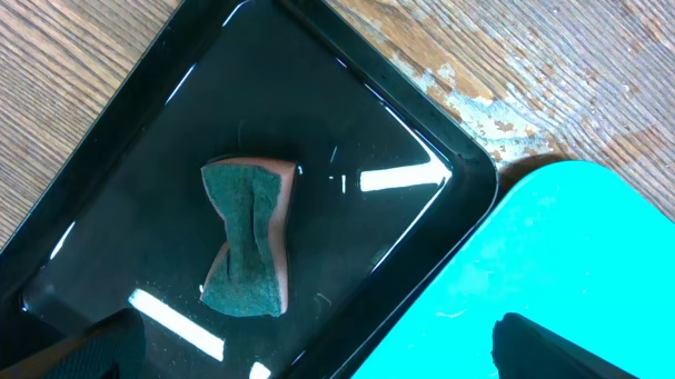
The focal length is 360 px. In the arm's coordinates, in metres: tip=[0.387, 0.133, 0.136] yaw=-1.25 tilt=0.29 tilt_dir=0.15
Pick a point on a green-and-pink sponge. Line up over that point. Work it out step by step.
Green-and-pink sponge: pixel (250, 236)
Spot straight below the gripper: (308, 217)
Offset right in the picture ≈ -0.033 m
Offset up in the picture ≈ -0.006 m
Picture right, in the arm's axes = (cos(yaw), sin(yaw)) = (cos(-1.25), sin(-1.25)) = (0.315, -0.949)
Picture up, in the arm's axes = (-sin(yaw), cos(yaw)) = (0.949, 0.315)
Move = offset right * picture right + offset up * picture up = -0.033 * (0.315, -0.949) + (-0.006) * (0.949, 0.315) = (-0.016, 0.029) m
Goal = tip + move = (0.387, 0.133) + (-0.016, 0.029) = (0.371, 0.162) m
Distance to move = sqrt((-0.016)^2 + 0.029^2) = 0.033 m
Lined up already (within 0.02 m)? 0.033 >= 0.02, so no
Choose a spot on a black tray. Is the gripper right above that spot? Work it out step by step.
Black tray: pixel (130, 145)
Spot straight below the gripper: (308, 217)
Offset right in the picture ≈ -0.107 m
Offset up in the picture ≈ 0.045 m
Picture right, in the arm's axes = (cos(yaw), sin(yaw)) = (cos(-1.25), sin(-1.25)) = (0.315, -0.949)
Picture up, in the arm's axes = (-sin(yaw), cos(yaw)) = (0.949, 0.315)
Move = offset right * picture right + offset up * picture up = -0.107 * (0.315, -0.949) + 0.045 * (0.949, 0.315) = (0.009, 0.116) m
Goal = tip + move = (0.387, 0.133) + (0.009, 0.116) = (0.396, 0.249) m
Distance to move = sqrt(0.009^2 + 0.116^2) = 0.116 m
Lined up (within 0.02 m)? 0.116 >= 0.02, so no
